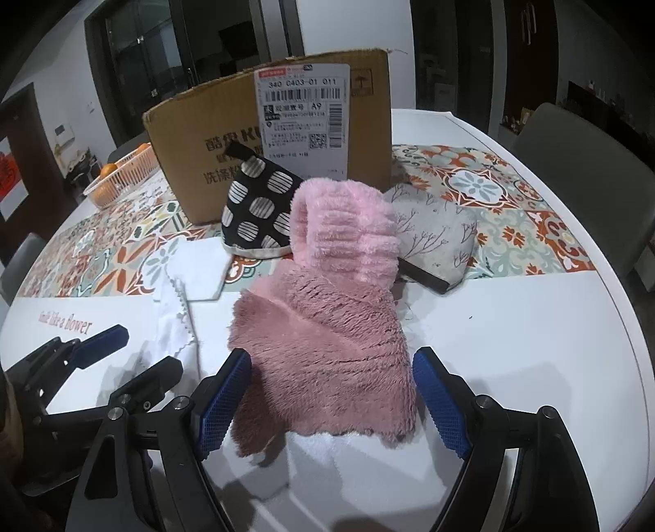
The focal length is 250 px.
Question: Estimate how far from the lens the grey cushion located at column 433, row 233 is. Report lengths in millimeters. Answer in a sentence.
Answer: In camera coordinates, the grey cushion located at column 433, row 233 has a depth of 183 millimeters.

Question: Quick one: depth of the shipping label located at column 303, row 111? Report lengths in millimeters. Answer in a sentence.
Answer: The shipping label located at column 303, row 111 appears at a camera distance of 166 millimeters.

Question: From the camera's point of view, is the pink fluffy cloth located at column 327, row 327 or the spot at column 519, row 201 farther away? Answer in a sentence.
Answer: Depth comparison of the spot at column 519, row 201 and the pink fluffy cloth located at column 327, row 327: the farther is the spot at column 519, row 201.

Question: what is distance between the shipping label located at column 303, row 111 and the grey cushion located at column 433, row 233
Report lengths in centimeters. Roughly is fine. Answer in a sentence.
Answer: The segment joining the shipping label located at column 303, row 111 and the grey cushion located at column 433, row 233 has a length of 14 centimeters.

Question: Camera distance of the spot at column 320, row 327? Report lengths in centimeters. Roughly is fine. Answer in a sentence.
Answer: The spot at column 320, row 327 is at a depth of 12 centimeters.

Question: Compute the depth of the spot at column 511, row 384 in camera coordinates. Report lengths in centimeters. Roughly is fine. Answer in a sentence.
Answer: In this image, the depth of the spot at column 511, row 384 is roughly 12 centimeters.

